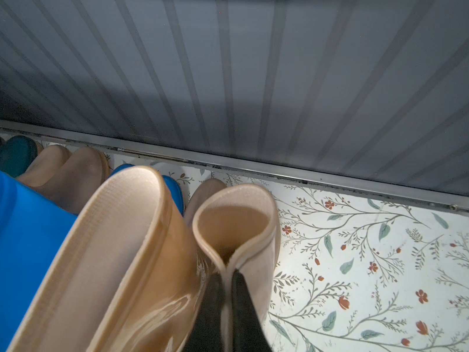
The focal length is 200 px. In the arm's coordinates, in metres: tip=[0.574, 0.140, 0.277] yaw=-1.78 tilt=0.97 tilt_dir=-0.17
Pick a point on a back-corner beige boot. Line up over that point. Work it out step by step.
Back-corner beige boot: at (119, 294)
Going straight down, the gripper lands at: (238, 288)
Offset right in the picture: about -0.047 m
Offset up in the picture: about -0.004 m
Picture right, in the arm's axes = (cos(yaw), sin(yaw)) = (cos(-1.78), sin(-1.78)) = (-0.208, -0.978)
Picture up, in the arm's axes = (-sin(yaw), cos(yaw)) = (0.978, -0.208)
Move = offset right * picture right + offset up * picture up = -0.047 * (-0.208, -0.978) + (-0.004) * (0.978, -0.208) = (0.006, 0.047) m
New position = tip + move = (0.574, 0.140) + (0.006, 0.047) = (0.580, 0.187) m
Distance to move = sqrt(0.006^2 + 0.047^2) = 0.047 m
Lined up to begin with (within 0.02 m)? 0.047 >= 0.02, so no
